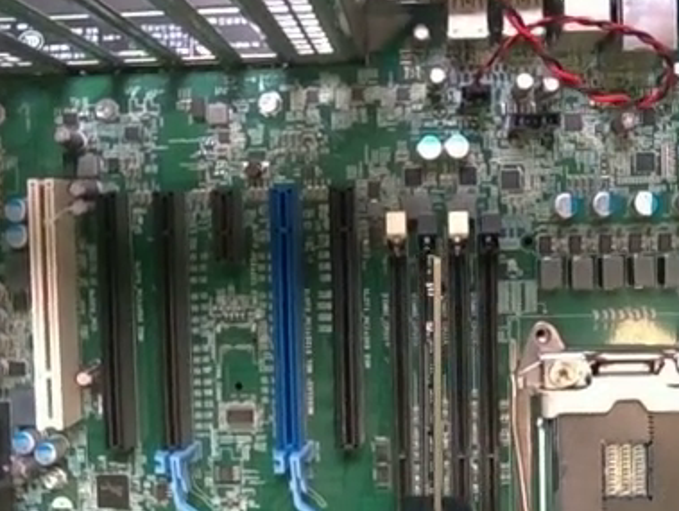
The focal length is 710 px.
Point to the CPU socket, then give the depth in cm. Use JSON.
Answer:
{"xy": [631, 443], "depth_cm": 23.7}

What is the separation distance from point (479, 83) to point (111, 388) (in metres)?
0.162

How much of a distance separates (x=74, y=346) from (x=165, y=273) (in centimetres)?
4.2

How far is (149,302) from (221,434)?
0.176 ft

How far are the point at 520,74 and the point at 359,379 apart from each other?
117 millimetres

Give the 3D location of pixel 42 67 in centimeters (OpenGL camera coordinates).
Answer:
(-10.2, 6.5, -24.9)

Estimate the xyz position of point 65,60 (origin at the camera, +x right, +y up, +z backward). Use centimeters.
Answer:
(-9.1, 6.5, -24.1)

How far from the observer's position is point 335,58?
0.787 ft

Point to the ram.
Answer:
(438,389)

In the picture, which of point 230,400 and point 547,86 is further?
point 230,400

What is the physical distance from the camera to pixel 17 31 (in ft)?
0.684

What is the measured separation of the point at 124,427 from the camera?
25.1 cm

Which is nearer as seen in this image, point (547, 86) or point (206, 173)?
point (547, 86)

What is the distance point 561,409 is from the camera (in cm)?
23.7

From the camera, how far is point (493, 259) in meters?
0.238

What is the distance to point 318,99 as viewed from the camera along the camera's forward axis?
0.248m

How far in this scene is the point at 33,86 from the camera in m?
0.258

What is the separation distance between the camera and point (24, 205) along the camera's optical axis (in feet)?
0.827
